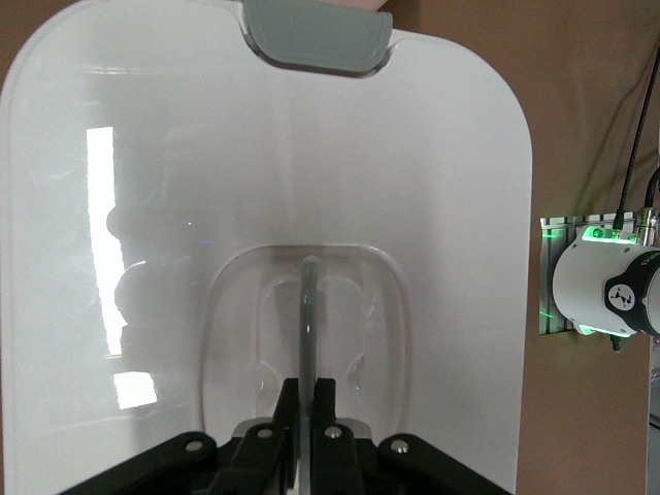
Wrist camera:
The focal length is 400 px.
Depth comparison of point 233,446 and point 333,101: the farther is point 333,101.
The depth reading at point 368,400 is 20.7 centimeters.
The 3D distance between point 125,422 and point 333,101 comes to 17.7 centimeters.
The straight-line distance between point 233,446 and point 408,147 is 15.4 centimeters.
